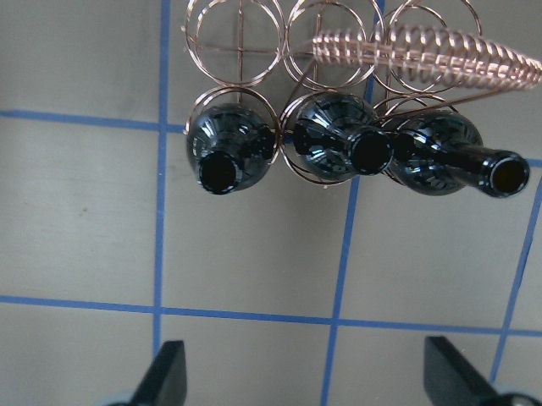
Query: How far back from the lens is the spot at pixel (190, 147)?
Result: approx. 315 millimeters
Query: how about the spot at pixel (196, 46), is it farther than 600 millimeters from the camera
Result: no
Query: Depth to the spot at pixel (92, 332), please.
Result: approx. 526 millimeters
